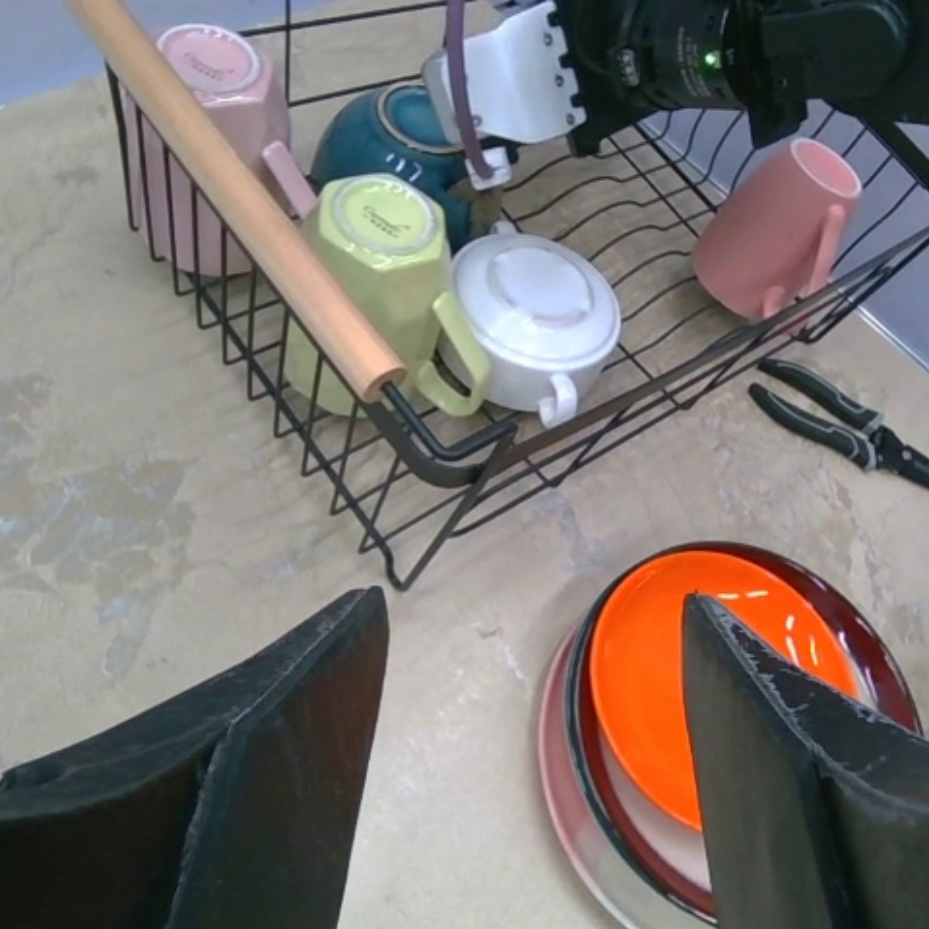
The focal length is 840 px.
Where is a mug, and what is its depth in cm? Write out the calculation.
Pixel: (765, 251)
Edge pixels: (717, 300), (850, 167)
Apparent size = √((850 − 717)² + (300 − 167)²) = 188 px
True size ≈ 12.1 cm
Distance = focal length × true size / apparent size = 840 × 12.1 / 188 = 54.1 cm
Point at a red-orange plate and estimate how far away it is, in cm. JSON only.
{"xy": [639, 625], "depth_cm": 44.0}
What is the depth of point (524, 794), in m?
0.42
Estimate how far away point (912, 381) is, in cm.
68.1
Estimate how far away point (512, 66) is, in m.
0.39
